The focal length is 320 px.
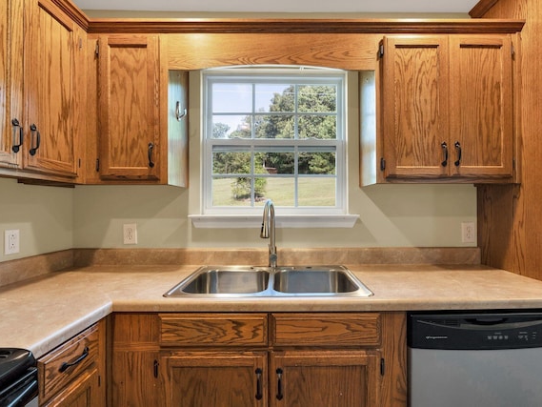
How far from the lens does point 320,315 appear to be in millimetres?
1242

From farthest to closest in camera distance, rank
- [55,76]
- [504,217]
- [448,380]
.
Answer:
[504,217] > [55,76] > [448,380]

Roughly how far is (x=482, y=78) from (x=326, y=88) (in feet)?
2.84

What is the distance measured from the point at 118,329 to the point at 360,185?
4.71 feet

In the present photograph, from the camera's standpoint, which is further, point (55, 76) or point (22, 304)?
point (55, 76)

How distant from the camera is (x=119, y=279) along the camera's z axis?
1.58 metres

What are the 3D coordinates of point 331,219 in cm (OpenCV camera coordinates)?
(36, 10, 191)

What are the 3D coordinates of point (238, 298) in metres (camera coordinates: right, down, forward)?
(-0.12, 0.37, 1.26)

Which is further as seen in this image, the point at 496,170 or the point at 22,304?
the point at 496,170

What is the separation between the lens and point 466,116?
157cm

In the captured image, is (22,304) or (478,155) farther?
(478,155)

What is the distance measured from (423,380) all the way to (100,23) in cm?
214

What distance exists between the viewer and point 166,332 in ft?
4.10

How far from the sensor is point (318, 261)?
1907mm

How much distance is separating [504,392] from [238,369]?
1010 mm

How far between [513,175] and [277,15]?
1590mm

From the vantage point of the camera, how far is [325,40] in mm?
1635

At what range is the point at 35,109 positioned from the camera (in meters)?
1.32

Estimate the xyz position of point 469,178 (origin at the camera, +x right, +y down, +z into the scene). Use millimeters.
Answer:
(993, -124, 1585)

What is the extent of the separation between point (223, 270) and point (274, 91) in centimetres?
117

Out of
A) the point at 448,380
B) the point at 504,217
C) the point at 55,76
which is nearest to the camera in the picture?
the point at 448,380

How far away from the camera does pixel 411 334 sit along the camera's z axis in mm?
1219

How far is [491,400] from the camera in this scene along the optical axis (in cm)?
119
